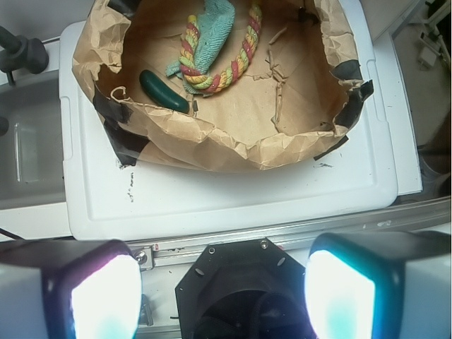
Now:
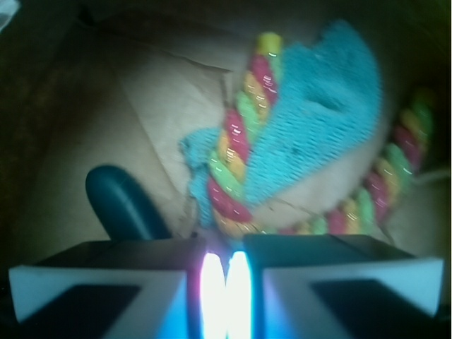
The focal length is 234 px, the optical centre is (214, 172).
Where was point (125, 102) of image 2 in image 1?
[146, 65]
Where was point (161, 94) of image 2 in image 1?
[159, 56]
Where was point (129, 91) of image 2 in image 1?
[146, 60]
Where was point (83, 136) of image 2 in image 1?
[135, 85]
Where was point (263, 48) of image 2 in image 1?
[189, 20]
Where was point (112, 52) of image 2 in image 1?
[132, 49]
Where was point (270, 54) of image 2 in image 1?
[193, 21]
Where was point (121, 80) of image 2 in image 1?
[141, 58]
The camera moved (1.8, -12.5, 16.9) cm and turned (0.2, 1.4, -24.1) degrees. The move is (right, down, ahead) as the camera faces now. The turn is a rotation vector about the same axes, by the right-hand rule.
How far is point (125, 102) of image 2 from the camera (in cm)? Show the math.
In image 1: (146, 65)
Lens distortion: small
Corrected for the turn = (146, 65) rotated by (-0.2, -1.4, 24.1) degrees = (190, 46)
Shift in x = 190 - 125 = 65 px
Pixels from centre = 190 - 214 = -24 px
Depth = (focal length × move right - pixels from centre × move ahead) / shift = (234 × 1.8 - (-24) × 16.9) / 65 = (421.2 - (-405.6)) / 65 = 826.8 / 65 = 12.7 cm
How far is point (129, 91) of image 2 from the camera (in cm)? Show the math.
In image 1: (146, 60)
Lens distortion: small
Corrected for the turn = (146, 60) rotated by (-0.2, -1.4, 24.1) degrees = (192, 41)
Shift in x = 192 - 129 = 63 px
Pixels from centre = 192 - 214 = -22 px
Depth = (focal length × move right - pixels from centre × move ahead) / shift = (234 × 1.8 - (-22) × 16.9) / 63 = (421.2 - (-371.8)) / 63 = 793 / 63 = 12.6 cm
